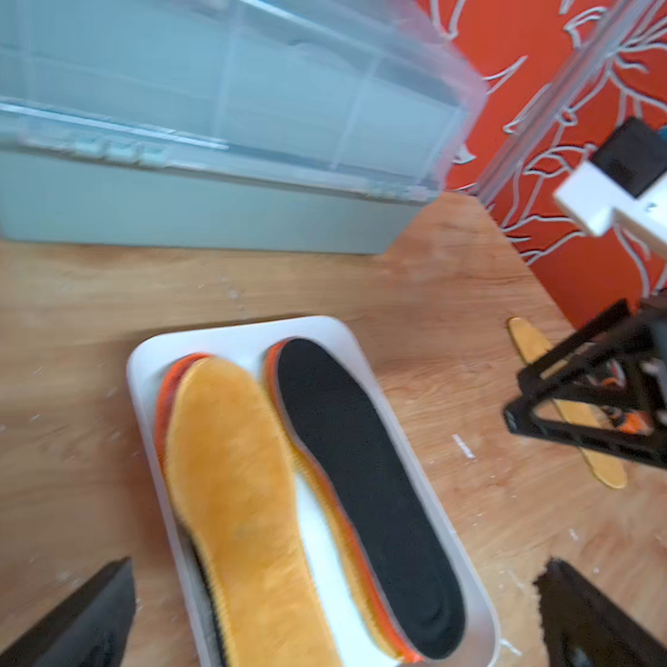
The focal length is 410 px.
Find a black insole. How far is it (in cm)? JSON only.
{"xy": [331, 415], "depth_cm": 31.9}
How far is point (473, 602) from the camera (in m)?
0.291
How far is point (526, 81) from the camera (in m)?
0.646
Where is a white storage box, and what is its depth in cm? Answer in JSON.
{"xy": [226, 124], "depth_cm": 28.9}
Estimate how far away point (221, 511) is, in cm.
23.9
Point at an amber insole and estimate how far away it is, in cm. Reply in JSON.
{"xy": [226, 463], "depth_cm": 25.6}
